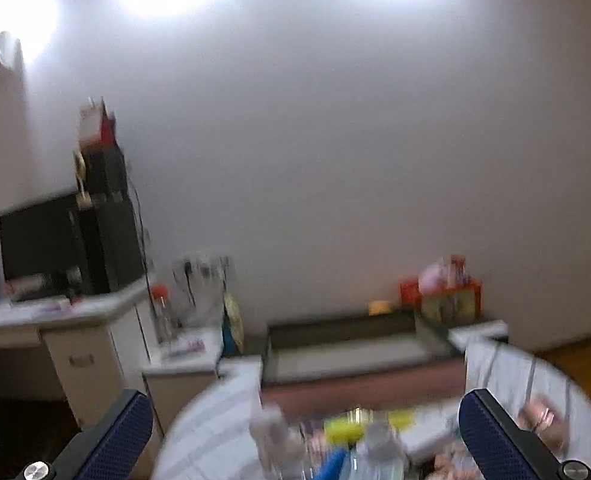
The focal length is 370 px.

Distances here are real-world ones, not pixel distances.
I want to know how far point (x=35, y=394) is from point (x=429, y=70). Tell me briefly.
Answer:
~285cm
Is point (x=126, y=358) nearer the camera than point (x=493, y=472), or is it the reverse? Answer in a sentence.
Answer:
It looks like point (x=493, y=472) is nearer.
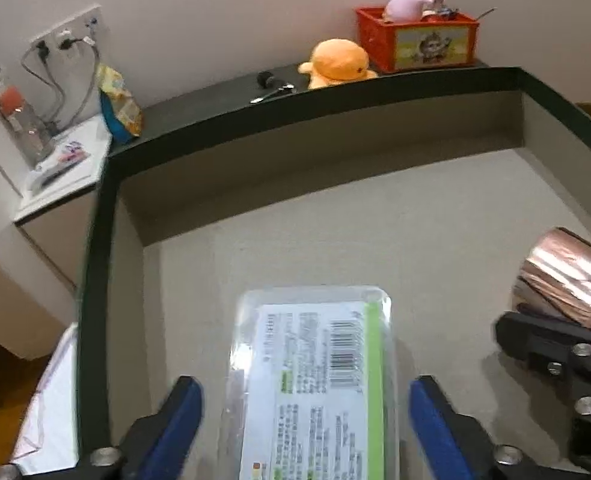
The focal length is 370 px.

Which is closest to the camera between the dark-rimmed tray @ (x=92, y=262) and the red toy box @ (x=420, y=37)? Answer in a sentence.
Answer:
The dark-rimmed tray is in front.
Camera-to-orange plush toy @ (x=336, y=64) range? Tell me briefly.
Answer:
About 85cm.
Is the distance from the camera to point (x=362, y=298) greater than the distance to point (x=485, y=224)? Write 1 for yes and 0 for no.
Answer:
0
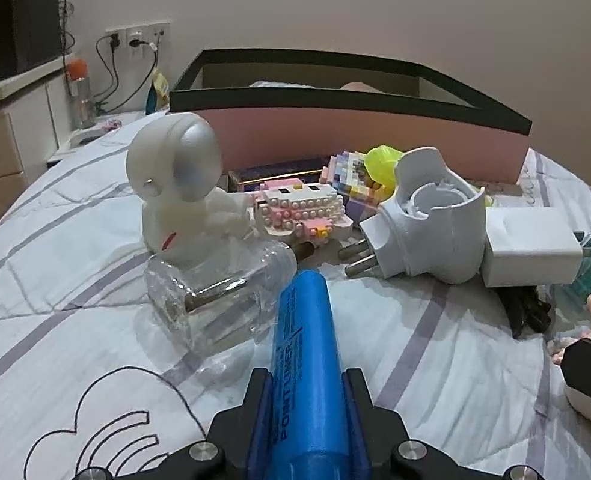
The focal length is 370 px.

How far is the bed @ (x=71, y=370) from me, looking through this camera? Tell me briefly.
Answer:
Looks like 11cm.
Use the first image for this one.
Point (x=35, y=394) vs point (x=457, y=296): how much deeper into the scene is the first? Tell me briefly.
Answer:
Around 31cm deeper.
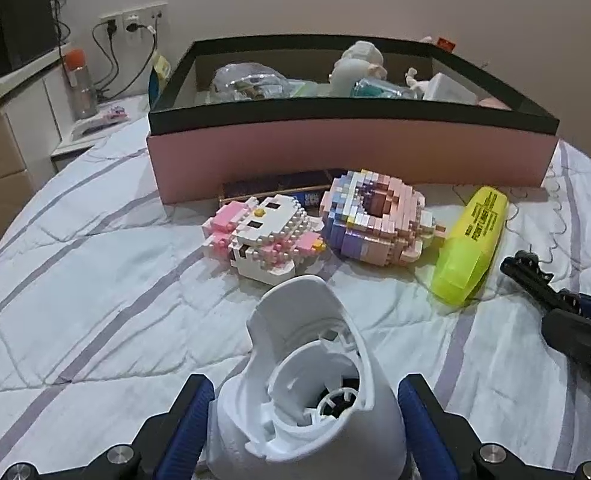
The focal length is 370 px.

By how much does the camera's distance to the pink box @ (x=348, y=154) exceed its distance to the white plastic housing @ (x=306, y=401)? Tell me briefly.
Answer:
Something like 12cm.
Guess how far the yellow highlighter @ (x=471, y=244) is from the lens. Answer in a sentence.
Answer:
That's 17cm.
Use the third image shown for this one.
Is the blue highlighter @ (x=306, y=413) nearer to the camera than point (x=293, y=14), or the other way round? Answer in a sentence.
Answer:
The blue highlighter @ (x=306, y=413) sits closer.
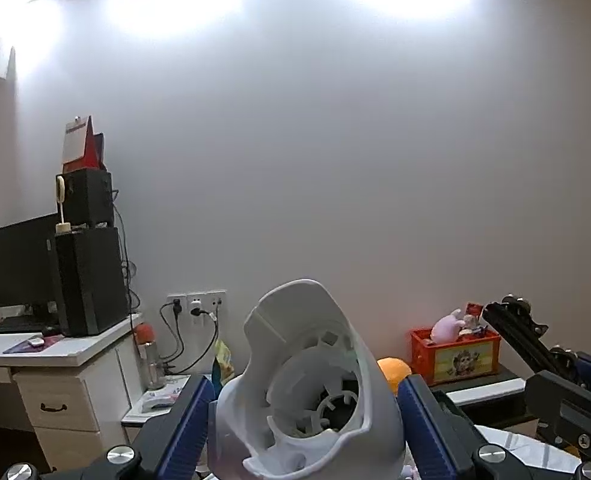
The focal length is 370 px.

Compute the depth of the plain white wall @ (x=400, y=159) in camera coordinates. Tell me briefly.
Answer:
Looks like 144cm.
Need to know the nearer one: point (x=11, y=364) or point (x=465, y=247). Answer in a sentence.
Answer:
The closer one is point (x=11, y=364).
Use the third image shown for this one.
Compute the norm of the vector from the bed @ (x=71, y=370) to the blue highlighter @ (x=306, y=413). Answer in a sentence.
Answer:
It's about 9cm.
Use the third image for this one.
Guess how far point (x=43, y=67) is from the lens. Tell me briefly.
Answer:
About 87cm from the camera.
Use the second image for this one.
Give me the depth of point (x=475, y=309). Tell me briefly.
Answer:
About 16cm.
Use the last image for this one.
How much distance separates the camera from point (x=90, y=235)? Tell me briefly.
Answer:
Roughly 115cm from the viewpoint.
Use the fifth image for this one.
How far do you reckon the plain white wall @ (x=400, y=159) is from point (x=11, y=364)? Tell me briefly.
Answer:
About 161cm apart.
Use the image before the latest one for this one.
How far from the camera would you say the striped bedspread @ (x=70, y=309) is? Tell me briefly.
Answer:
Roughly 15cm from the viewpoint.
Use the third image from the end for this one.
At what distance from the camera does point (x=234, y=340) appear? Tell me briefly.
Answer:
Somewhere near 13cm.
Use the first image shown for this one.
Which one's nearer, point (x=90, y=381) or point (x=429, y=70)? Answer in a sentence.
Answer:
It looks like point (x=90, y=381) is nearer.
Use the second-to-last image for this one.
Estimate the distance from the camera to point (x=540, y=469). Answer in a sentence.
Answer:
It's 6cm away.
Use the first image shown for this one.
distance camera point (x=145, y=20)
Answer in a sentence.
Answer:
It's roughly 150cm from the lens.
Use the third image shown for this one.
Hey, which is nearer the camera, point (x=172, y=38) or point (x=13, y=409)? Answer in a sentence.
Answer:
It's point (x=13, y=409).
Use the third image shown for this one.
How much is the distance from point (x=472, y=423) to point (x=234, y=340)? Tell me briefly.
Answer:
About 9cm.
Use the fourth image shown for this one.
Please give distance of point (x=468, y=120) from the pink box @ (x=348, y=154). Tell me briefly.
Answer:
About 8cm apart.
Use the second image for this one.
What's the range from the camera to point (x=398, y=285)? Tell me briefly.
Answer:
About 18cm.
